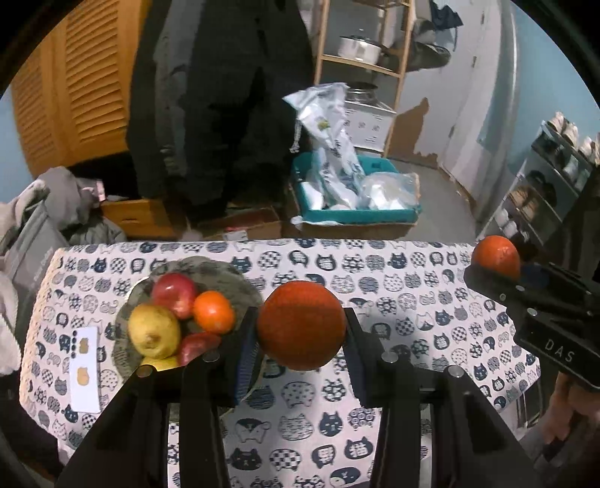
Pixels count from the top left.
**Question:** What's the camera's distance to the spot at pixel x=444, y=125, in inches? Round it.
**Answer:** About 53 inches

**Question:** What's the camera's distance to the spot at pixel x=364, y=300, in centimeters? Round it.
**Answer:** About 37 centimeters

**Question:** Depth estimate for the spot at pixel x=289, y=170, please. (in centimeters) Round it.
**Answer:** About 63 centimeters

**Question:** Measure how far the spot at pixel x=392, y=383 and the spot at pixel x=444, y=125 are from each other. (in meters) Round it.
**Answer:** About 2.02 meters

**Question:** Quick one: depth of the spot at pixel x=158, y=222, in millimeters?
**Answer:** About 756 millimeters

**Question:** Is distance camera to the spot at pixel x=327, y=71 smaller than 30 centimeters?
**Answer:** No

